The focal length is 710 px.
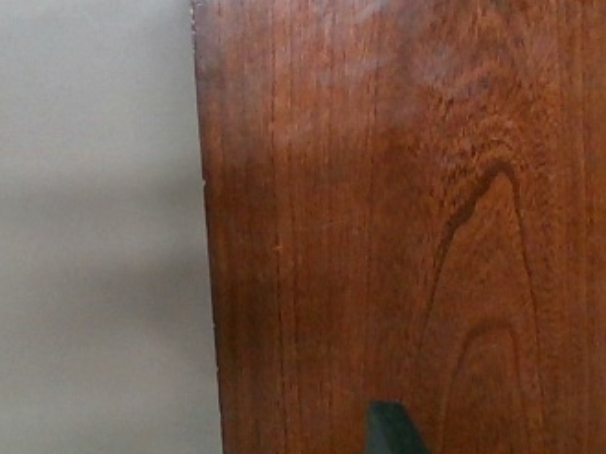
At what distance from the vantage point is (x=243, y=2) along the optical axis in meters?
0.34

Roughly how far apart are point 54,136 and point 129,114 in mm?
64

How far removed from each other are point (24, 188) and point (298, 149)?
11.49 inches

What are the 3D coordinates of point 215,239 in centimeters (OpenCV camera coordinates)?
(-4.6, 0.6, 37.4)

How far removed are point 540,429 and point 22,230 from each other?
399 millimetres

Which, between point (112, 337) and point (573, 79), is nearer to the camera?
point (573, 79)

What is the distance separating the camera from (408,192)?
384mm

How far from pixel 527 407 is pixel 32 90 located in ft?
1.34

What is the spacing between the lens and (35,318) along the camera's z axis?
58.8 cm

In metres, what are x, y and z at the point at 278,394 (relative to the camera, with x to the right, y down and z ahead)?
(-0.015, 0.091, 0.407)

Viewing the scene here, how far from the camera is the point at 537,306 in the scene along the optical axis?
0.42 m

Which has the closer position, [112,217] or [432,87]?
[432,87]

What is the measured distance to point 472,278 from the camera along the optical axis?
40.5 cm

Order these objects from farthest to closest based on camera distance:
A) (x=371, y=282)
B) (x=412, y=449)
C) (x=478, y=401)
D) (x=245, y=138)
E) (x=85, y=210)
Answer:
1. (x=85, y=210)
2. (x=478, y=401)
3. (x=371, y=282)
4. (x=245, y=138)
5. (x=412, y=449)

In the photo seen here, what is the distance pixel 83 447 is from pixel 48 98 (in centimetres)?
30.9

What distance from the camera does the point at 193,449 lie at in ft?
2.12

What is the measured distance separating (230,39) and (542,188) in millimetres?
184

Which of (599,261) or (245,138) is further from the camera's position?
(599,261)

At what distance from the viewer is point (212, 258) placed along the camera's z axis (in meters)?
0.38

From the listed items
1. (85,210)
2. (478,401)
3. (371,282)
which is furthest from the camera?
(85,210)

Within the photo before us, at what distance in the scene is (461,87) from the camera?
1.223ft

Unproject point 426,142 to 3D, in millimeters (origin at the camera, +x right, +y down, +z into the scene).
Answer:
(63, -44, 378)

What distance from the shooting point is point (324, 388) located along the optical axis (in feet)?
1.35
